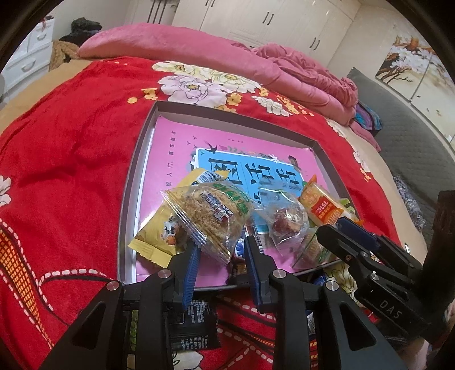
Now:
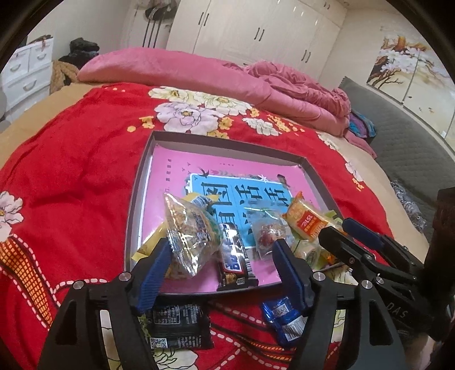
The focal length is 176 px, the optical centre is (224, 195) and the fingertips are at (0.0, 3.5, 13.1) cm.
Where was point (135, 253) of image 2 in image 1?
[133, 240]
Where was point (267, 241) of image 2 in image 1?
[282, 226]
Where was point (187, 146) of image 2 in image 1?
[193, 119]
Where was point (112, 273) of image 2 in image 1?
[104, 263]
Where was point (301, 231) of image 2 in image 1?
[315, 218]
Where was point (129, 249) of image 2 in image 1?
[124, 233]
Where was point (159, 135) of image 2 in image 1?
[163, 105]
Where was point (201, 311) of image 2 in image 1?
[208, 308]
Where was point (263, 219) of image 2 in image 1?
[277, 201]
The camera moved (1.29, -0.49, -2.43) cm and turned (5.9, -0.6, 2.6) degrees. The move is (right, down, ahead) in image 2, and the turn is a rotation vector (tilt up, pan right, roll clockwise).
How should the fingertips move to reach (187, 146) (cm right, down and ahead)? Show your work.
In image 1: (193, 119)
Lens distortion: small
With the camera's turn undone = (193, 119) rotated by (-5.9, 0.6, -2.6) degrees = (193, 141)
Shift in x = 193 - 187 = 6 px, too small to triangulate
Estimated depth ≈ 27.1 cm
Right of the camera ≈ -5.9 cm
Down from the camera ≈ -7.8 cm
From the fingertips = (right, down, depth) - fingertips = (-5.9, -7.8, 27.1) - (0.0, 3.5, 13.1) = (-5.9, -11.3, 14.0) cm
If I closed now, would that point be between the fingertips? no
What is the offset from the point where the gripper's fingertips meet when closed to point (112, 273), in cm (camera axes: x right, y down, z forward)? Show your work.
In image 1: (104, 263)
Lens distortion: too large to triangulate
Estimated depth ≈ 12.3 cm
Right of the camera ≈ -10.1 cm
Down from the camera ≈ 7.1 cm
From the fingertips = (right, down, depth) - fingertips = (-10.1, 7.1, 12.3) - (0.0, 3.5, 13.1) = (-10.1, 3.6, -0.8) cm
If I closed now, would that point be between the fingertips? no
